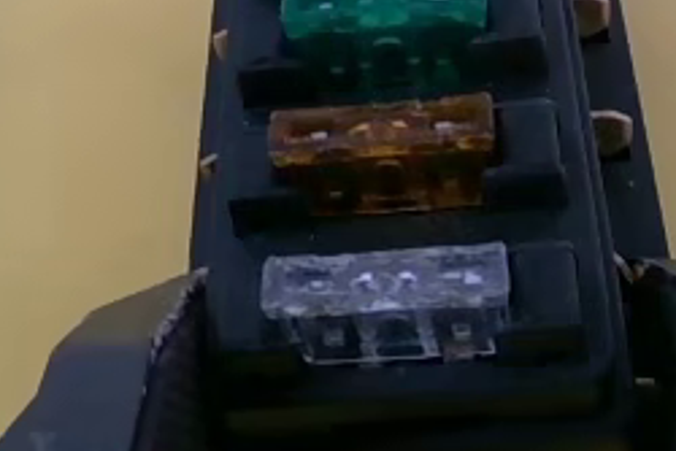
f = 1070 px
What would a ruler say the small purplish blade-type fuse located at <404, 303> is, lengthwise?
2.0 centimetres
